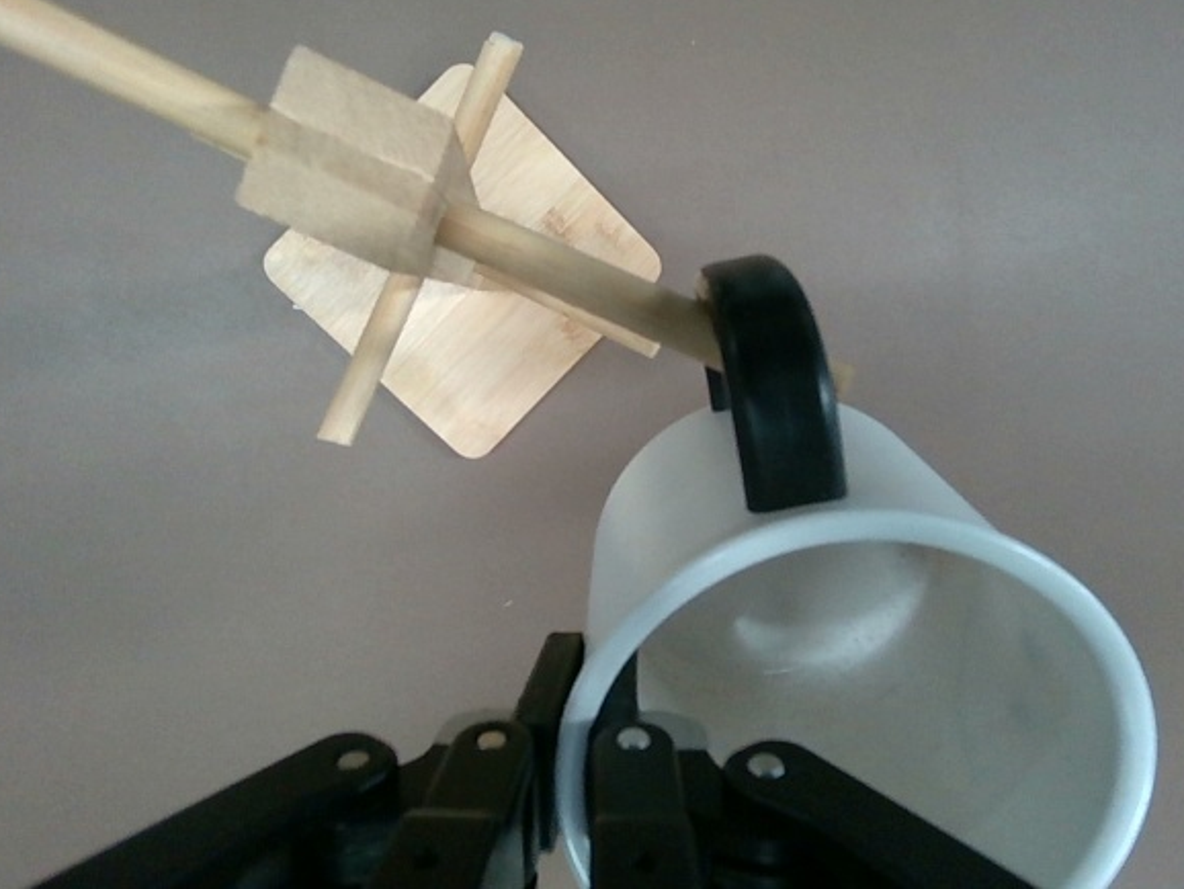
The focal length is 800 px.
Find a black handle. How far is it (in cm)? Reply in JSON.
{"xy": [773, 377], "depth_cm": 11.9}
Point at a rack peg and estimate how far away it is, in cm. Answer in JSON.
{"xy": [568, 285], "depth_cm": 16.6}
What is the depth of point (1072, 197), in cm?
50.1
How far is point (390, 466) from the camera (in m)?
0.45
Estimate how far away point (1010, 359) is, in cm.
50.6
